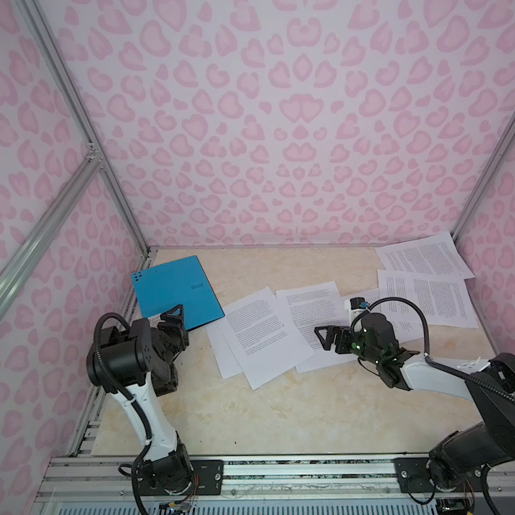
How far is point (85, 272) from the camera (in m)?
0.930
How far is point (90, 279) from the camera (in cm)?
94.8
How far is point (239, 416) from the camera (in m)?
0.843
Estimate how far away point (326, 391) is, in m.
0.883
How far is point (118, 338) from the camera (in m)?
0.631
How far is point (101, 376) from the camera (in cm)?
52.9
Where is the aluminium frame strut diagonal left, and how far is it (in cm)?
(64, 203), 78.7 cm
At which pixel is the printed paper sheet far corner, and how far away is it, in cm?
(402, 256), 120.6 cm
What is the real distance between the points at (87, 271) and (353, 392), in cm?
83.6
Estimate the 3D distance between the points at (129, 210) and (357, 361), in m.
0.900
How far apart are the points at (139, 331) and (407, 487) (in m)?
0.683
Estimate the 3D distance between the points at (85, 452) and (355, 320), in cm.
76.2
